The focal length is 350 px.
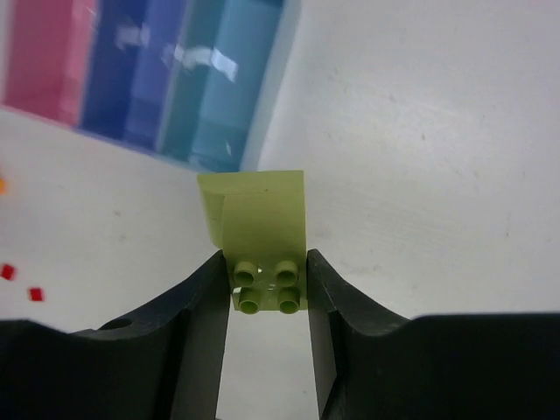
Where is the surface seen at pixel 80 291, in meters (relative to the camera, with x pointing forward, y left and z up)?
(0.399, 0.235, -0.092)

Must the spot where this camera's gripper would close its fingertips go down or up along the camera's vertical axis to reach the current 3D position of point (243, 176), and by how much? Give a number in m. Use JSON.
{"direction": "up", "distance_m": 0.035}

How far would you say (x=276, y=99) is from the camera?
33.2 cm

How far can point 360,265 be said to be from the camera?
351 mm

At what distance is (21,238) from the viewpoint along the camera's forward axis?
15.60 inches

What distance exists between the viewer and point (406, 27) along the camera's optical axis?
0.306 metres

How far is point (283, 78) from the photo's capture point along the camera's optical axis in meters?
0.327

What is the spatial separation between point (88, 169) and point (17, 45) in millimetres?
125

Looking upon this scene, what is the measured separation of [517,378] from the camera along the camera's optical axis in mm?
31

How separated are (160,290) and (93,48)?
0.809ft

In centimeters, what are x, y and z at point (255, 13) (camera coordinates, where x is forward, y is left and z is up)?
(31.6, 2.5, 18.3)

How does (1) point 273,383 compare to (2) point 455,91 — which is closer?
(2) point 455,91

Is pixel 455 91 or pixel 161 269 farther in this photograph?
pixel 161 269

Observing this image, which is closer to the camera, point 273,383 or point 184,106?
point 184,106

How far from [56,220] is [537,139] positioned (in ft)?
1.633

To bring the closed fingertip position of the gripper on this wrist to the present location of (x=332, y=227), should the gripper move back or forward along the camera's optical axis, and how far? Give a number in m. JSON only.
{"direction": "forward", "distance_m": 0.199}

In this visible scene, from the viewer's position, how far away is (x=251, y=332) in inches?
14.99

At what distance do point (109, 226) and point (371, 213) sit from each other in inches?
11.05

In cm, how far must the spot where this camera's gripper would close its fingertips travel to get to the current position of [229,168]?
21.1

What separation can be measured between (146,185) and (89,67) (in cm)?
12.4

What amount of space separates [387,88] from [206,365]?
0.973 ft

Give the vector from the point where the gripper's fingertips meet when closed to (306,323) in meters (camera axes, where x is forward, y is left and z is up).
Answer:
(0.221, -0.032, -0.100)

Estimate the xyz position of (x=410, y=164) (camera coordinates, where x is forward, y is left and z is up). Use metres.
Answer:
(0.327, -0.123, 0.046)

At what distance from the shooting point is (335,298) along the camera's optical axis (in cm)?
9.0

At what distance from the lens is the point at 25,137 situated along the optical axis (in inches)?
14.64
